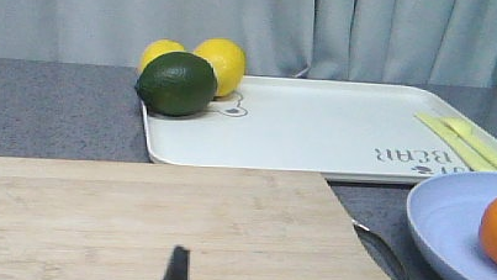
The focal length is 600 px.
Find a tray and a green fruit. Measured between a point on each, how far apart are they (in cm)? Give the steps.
Tray: pixel (354, 132), depth ≈ 66.7 cm
Green fruit: pixel (176, 84), depth ≈ 62.2 cm
Difference across the image ≈ 20.1 cm
Depth difference = 66.7 − 62.2 = 4.5 cm
Total distance = √(difference across the image² + depth difference²) = √(20.1² + 4.5²) = 20.6 cm
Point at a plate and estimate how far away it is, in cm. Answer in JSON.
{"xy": [448, 204], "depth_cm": 51.4}
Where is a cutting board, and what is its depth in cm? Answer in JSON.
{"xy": [9, 257], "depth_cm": 38.6}
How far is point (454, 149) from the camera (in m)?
0.64
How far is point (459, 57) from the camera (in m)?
0.86
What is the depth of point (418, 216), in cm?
47.6
